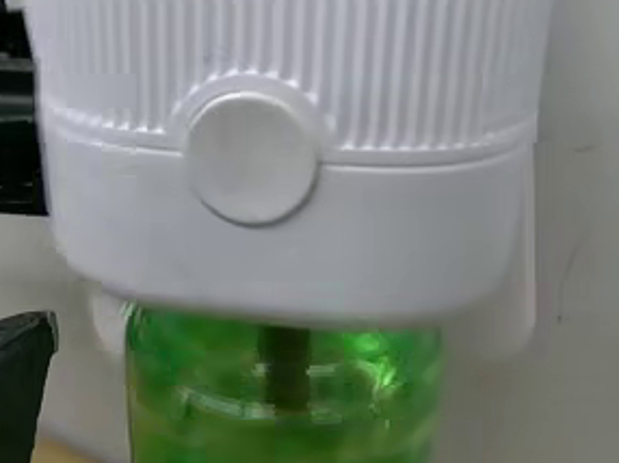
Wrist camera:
Input: Let me know whether the spot at 252,187 is farther from the camera than 20 cm.
Output: Nope.
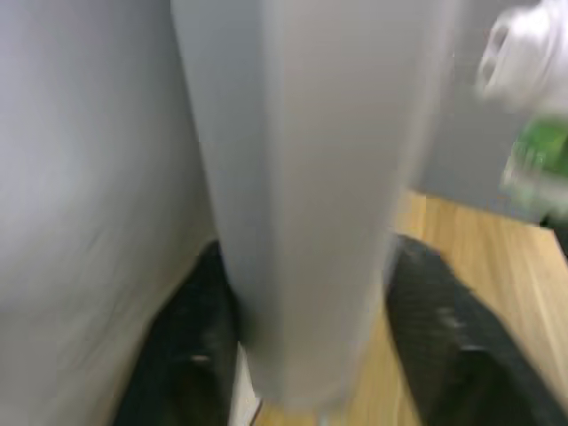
Input: Let me know whether the spot at 531,267 is farther from the camera than 87 cm.
Output: Nope.
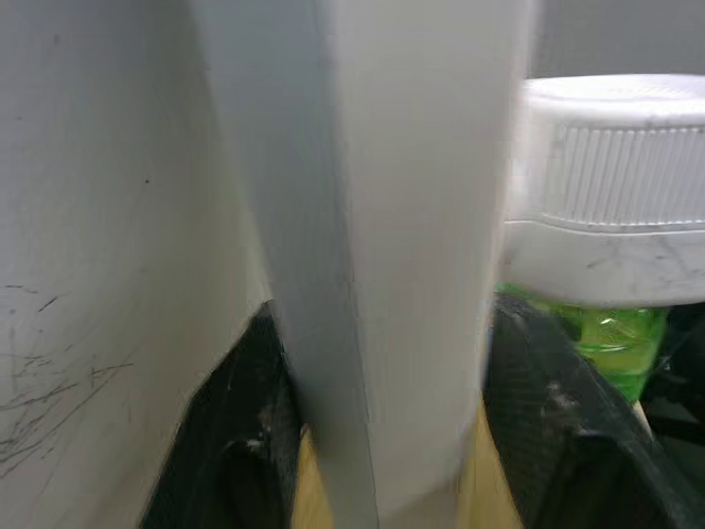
Input: Let me know whether the spot at 456,312 is farther from the camera than 8 cm.
Output: Nope.
